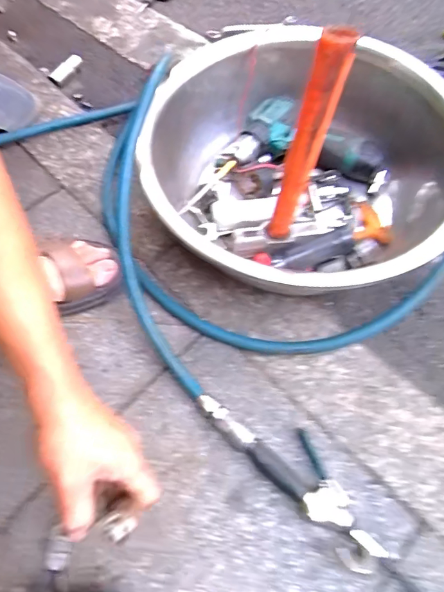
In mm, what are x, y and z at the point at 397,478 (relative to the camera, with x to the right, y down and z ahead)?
(187, 190, 505)

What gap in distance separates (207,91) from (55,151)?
254mm

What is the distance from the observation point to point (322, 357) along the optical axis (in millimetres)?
561

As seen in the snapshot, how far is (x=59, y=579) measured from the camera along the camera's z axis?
455 millimetres

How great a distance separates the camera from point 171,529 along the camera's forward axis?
0.482 metres

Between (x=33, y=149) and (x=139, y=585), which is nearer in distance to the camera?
(x=139, y=585)

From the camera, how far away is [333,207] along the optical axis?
25.23 inches

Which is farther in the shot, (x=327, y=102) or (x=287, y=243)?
(x=287, y=243)

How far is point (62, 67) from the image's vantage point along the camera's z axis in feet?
2.482

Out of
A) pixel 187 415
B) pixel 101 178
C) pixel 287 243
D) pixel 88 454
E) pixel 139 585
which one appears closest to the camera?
pixel 88 454

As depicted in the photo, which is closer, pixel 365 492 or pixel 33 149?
pixel 365 492

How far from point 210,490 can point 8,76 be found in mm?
703

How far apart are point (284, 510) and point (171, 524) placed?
0.382 ft

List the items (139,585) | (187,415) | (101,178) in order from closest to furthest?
(139,585), (187,415), (101,178)

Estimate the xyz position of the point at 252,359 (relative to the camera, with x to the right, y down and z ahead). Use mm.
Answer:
(37, 74, 558)

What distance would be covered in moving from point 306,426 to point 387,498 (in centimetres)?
10.5

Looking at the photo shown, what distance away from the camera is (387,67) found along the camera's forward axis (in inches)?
23.12

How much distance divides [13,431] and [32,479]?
2.15 inches

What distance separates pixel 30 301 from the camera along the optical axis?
1.166 feet

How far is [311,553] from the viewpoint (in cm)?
47.5

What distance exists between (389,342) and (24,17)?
938mm

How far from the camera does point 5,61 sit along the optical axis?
2.418 feet

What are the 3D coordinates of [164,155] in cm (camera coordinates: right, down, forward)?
(-8.3, -20.3, 61.6)
